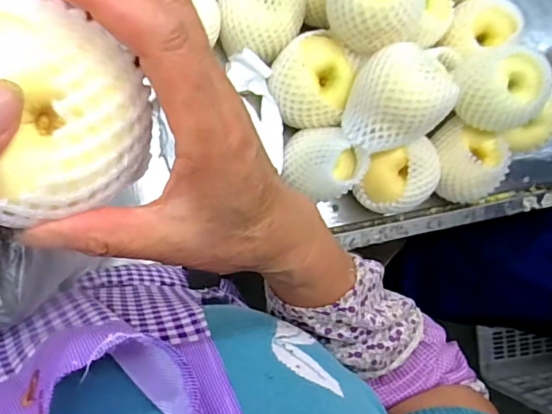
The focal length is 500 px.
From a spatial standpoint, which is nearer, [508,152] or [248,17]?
[248,17]

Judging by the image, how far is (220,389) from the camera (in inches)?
8.66

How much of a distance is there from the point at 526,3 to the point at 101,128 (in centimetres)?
70.8

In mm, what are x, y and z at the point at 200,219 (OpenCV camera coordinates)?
(-33, 5, 210)

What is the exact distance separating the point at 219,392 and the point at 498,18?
53.6 cm

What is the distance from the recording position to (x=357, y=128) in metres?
0.510

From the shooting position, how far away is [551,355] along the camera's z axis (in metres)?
1.689

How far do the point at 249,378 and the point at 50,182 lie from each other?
0.412 ft

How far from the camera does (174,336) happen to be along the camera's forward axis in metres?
0.254

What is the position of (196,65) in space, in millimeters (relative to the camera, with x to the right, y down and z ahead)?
(-29, -51, 180)

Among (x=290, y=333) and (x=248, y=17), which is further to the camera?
(x=248, y=17)

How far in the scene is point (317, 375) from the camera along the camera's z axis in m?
0.240

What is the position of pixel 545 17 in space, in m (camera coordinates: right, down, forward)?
(0.357, -0.253, 0.729)

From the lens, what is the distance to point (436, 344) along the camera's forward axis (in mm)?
345

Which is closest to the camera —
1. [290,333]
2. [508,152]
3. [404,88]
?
[290,333]

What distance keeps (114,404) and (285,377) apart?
81mm

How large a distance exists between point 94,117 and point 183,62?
0.039 metres

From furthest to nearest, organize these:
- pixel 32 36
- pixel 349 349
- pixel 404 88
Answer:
pixel 404 88
pixel 349 349
pixel 32 36

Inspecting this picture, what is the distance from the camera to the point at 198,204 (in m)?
0.207

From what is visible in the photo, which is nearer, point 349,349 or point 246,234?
point 246,234

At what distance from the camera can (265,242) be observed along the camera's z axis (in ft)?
0.750

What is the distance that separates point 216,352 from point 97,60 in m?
0.145

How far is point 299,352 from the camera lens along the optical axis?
0.252 m
